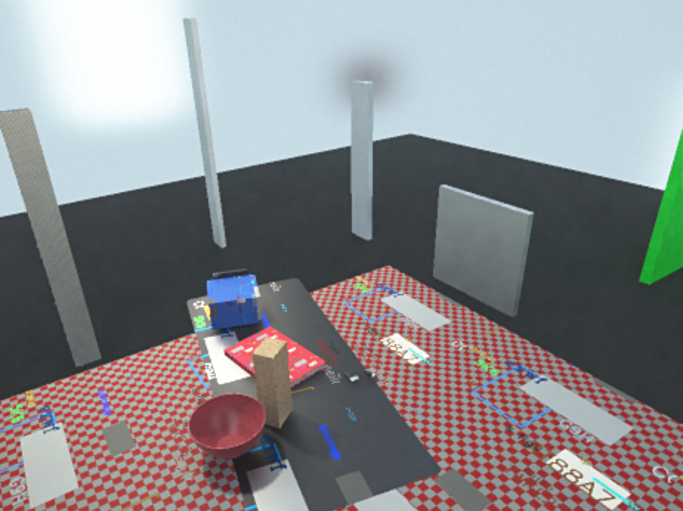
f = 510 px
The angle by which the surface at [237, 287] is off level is 0°.
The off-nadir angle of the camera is 65°.
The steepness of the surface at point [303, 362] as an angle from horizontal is 1°.
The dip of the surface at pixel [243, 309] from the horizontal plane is 90°.
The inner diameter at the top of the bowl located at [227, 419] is 11.4 cm.
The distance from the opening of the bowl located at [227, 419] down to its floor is 5.6 cm.
